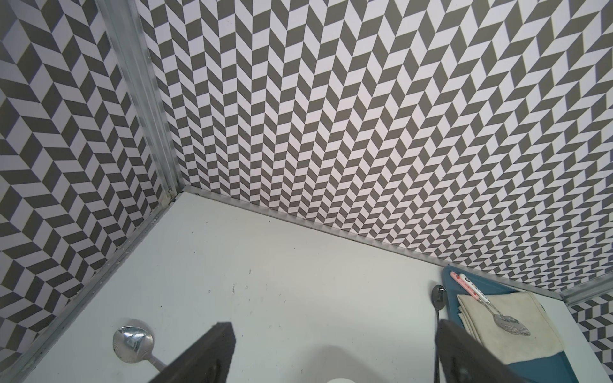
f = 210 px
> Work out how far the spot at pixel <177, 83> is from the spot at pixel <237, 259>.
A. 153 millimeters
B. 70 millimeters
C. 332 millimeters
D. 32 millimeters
C
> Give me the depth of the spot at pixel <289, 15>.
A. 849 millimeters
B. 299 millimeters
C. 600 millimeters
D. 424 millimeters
B
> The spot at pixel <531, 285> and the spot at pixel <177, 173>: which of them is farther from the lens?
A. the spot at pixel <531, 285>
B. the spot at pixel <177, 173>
A
